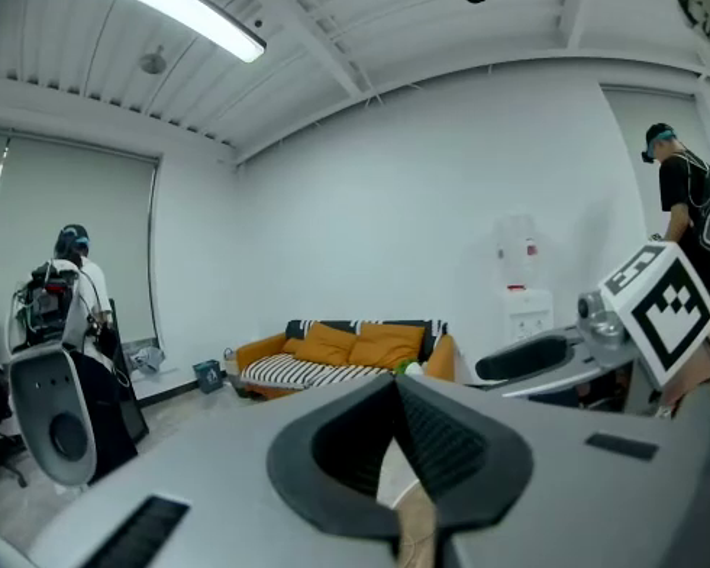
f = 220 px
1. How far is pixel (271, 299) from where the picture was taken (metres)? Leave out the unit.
2.66
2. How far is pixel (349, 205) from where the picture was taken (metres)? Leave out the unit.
2.01
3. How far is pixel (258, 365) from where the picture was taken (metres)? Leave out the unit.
1.91
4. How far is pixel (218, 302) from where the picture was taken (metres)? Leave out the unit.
2.62
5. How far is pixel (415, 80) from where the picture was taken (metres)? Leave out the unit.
1.43
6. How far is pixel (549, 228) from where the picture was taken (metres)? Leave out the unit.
1.18
